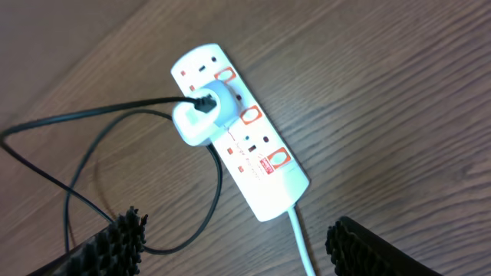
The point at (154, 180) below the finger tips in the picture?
No
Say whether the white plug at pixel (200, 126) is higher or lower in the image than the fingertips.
Higher
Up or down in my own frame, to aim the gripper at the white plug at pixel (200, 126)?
Down
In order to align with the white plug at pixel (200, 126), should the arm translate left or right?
Left
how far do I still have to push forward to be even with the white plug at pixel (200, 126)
~16.1 centimeters
